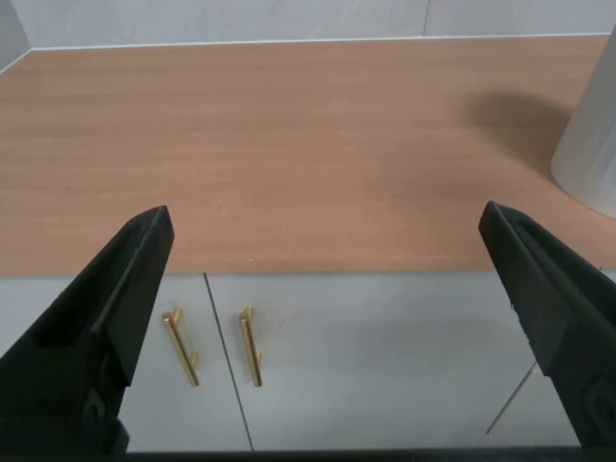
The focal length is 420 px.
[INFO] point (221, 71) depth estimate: 29.1 in
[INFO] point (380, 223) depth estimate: 17.0 in
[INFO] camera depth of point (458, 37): 34.2 in
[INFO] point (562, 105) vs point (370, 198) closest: point (370, 198)
